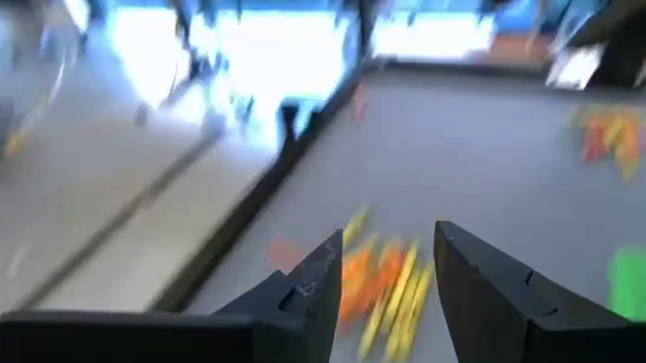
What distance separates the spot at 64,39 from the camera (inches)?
About 149 in
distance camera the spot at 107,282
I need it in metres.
About 1.52 m
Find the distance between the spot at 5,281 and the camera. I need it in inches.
About 63 in
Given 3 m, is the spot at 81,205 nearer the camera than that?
Yes
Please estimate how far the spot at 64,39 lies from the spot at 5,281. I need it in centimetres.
About 308 cm
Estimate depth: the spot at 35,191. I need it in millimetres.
About 2078 mm
